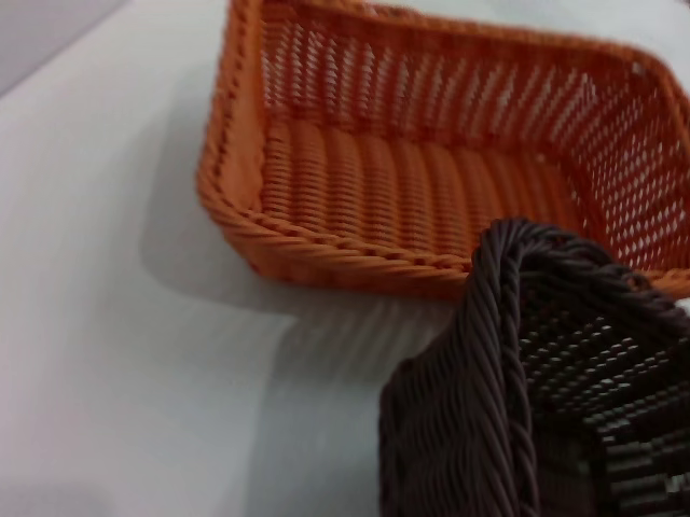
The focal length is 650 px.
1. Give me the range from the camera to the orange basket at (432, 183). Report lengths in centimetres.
47.8
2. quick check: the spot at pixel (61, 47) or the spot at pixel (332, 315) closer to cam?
spot at pixel (332, 315)
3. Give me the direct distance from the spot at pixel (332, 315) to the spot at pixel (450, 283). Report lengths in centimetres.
8.1
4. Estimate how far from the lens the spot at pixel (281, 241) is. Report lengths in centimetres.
33.7
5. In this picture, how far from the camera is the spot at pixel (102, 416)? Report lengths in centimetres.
34.9
